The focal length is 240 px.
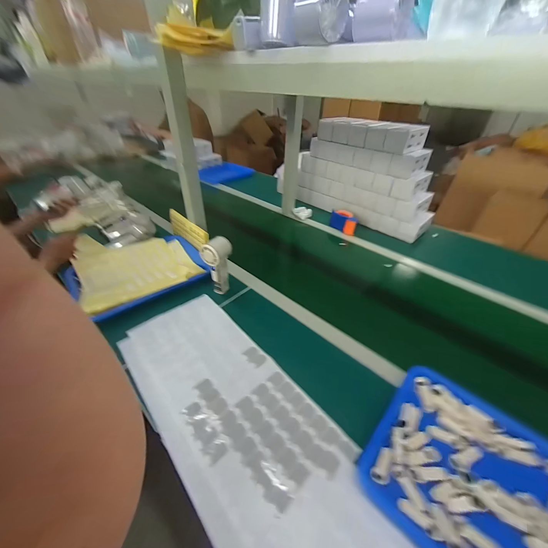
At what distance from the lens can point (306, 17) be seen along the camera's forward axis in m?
0.32

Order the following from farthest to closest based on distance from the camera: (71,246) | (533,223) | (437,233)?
(533,223), (437,233), (71,246)

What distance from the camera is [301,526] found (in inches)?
12.49

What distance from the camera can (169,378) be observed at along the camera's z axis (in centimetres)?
45.2

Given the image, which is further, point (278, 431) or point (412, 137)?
point (412, 137)

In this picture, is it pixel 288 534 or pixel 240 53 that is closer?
pixel 288 534

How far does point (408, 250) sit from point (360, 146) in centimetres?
43.5

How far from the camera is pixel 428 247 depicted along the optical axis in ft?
3.09

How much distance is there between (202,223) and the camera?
2.466ft

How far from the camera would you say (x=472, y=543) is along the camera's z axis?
0.990 feet

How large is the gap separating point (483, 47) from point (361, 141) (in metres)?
0.68

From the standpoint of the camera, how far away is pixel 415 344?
0.66 meters

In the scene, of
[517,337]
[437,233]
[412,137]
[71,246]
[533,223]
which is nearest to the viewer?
[517,337]

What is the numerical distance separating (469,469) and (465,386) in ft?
0.88

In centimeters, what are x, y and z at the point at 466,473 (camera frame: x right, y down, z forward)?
(28.3, 29.3, 35.8)

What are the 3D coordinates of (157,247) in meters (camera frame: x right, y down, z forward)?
(-0.362, -0.082, 0.761)

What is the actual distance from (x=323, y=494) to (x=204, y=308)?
403 millimetres

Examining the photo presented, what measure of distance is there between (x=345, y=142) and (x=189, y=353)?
90.5cm

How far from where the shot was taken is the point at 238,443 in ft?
1.27

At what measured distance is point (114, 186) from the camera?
42.30 inches

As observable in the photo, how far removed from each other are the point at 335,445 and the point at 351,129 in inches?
37.94

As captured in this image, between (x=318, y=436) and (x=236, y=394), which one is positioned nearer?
(x=318, y=436)

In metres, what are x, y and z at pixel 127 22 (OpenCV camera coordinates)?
(-0.585, -1.005, 0.977)
